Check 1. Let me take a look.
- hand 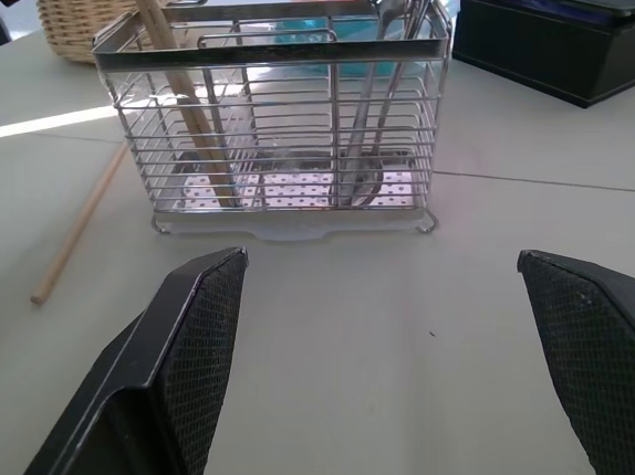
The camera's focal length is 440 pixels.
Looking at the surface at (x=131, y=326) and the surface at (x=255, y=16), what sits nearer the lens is the surface at (x=131, y=326).
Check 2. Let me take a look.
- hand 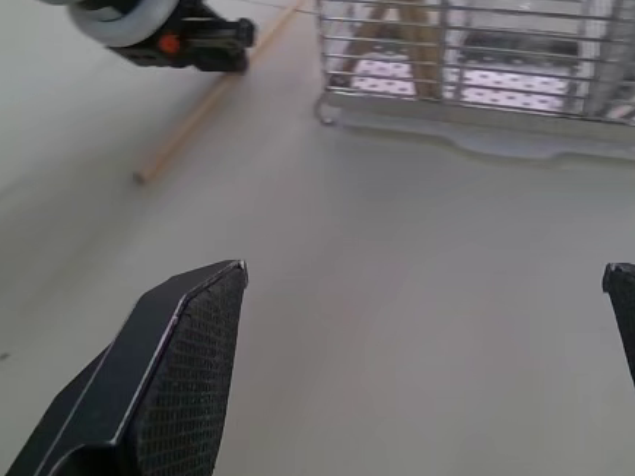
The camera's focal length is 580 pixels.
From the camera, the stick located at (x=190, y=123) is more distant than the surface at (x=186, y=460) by 27.1 centimeters.
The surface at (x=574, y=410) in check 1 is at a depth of 7.8 centimeters.
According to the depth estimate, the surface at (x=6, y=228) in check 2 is 29.3 centimeters from the camera.
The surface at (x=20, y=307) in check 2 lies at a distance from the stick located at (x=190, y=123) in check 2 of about 14.1 centimeters.
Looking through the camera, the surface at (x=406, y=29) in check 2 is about 29.4 centimeters away.
